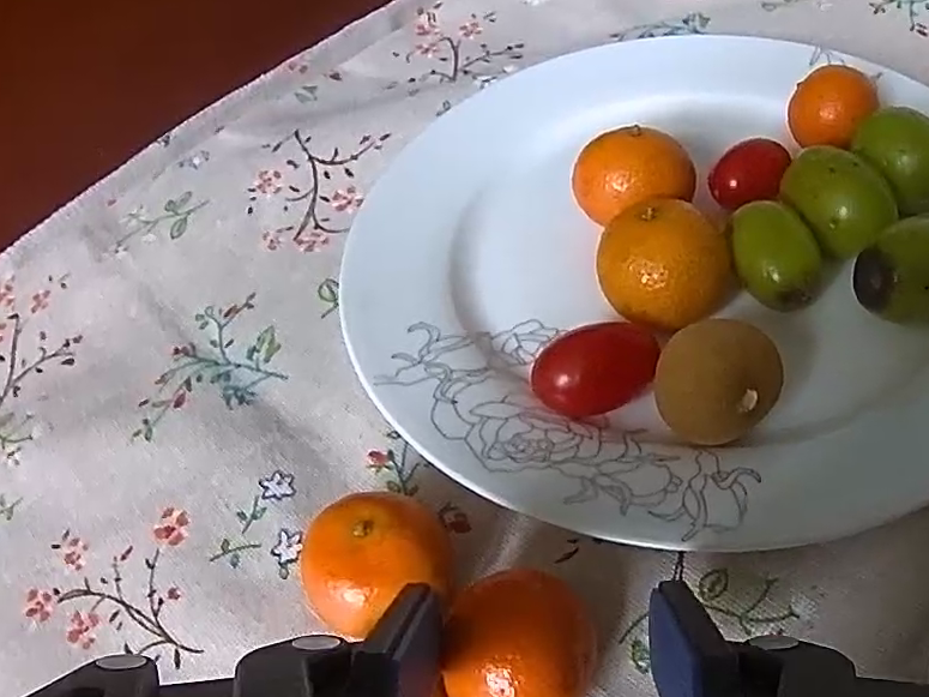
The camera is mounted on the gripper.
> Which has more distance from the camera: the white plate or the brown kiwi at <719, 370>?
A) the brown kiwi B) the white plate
B) the white plate
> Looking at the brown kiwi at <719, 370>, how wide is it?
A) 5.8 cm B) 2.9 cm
B) 2.9 cm
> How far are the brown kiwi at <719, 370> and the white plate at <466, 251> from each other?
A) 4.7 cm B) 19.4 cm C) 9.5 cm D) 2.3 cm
C) 9.5 cm
